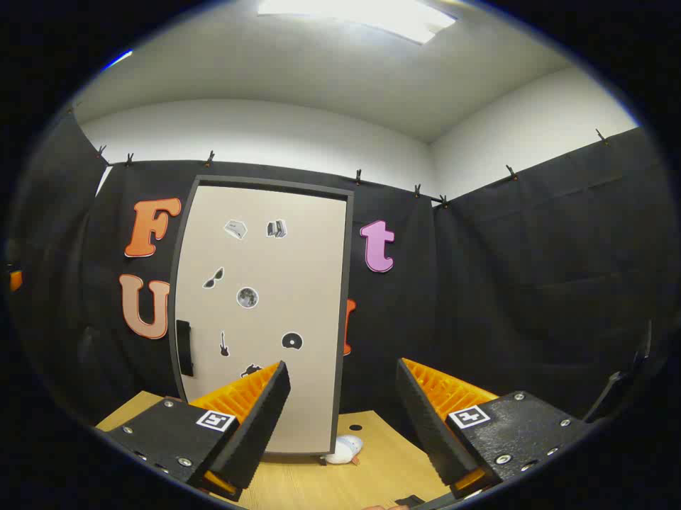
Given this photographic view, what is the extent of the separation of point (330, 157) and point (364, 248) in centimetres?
73.0

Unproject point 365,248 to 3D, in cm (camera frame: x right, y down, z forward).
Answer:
(11.9, -3.6, 106.7)

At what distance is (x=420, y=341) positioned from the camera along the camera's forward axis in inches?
40.07

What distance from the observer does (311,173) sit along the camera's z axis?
3.610 ft

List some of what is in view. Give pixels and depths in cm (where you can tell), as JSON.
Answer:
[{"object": "wooden table", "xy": [339, 482]}, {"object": "dark handle", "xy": [184, 348], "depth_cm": 35.5}]

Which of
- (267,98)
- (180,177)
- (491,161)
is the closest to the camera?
(180,177)

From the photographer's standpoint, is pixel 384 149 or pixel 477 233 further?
pixel 384 149

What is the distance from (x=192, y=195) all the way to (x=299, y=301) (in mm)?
365

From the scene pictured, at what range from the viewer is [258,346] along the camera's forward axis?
41.1 centimetres

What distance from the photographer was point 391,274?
3.523ft

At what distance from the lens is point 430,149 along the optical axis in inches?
69.30

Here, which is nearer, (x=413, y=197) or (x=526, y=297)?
(x=526, y=297)

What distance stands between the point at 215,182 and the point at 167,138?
119.9cm

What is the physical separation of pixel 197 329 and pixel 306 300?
0.811 feet

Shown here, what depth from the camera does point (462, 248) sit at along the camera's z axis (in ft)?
3.473

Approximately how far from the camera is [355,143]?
1.434 meters

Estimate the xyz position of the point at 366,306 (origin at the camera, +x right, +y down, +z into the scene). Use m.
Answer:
(0.118, 0.264, 1.001)

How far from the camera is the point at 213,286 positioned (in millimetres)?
410
